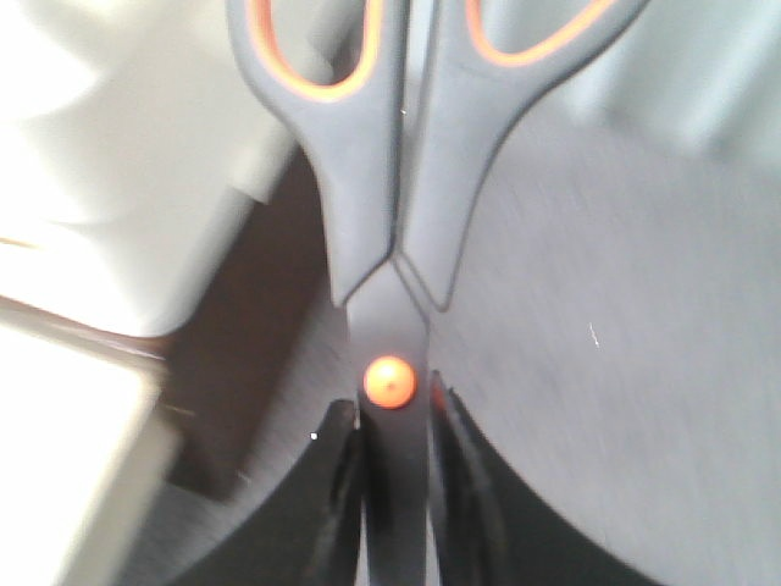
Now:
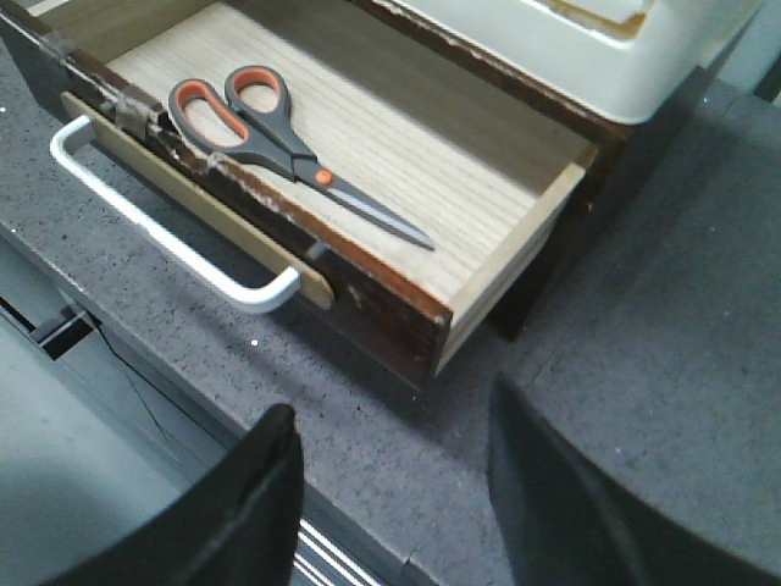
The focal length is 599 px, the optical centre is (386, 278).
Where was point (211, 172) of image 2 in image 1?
out of view
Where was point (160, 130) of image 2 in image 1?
out of view
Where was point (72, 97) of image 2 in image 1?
out of view
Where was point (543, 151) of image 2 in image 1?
hidden
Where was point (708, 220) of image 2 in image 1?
hidden
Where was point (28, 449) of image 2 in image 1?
out of view
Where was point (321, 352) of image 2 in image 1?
out of view
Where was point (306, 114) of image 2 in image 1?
out of view
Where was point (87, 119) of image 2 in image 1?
out of view
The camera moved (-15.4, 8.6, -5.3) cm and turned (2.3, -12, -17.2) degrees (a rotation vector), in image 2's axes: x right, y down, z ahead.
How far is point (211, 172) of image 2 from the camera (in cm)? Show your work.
Same point in image 1: out of view, so can't triangulate
Estimated depth ≈ 28.2 cm
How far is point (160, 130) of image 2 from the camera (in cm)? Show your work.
Same point in image 1: out of view, so can't triangulate
Estimated depth ≈ 29.6 cm
